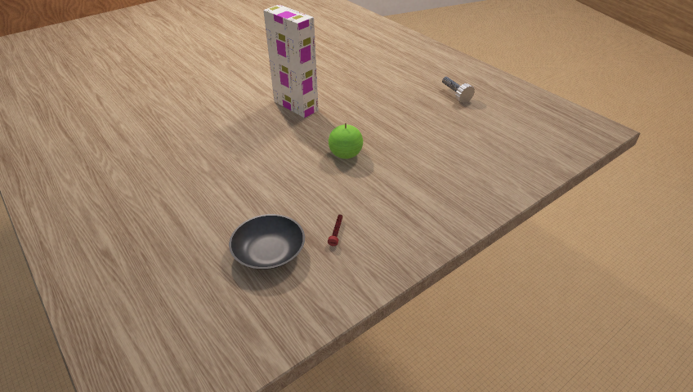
larger camera distance the bowl at <266, 241> or the box at <292, 59> ... box
larger camera distance the spot at pixel <80, 82> or the spot at pixel <291, 80> ... spot at pixel <80, 82>
larger camera distance the spot at pixel <526, 282> or the bolt at <462, 91> ... spot at pixel <526, 282>
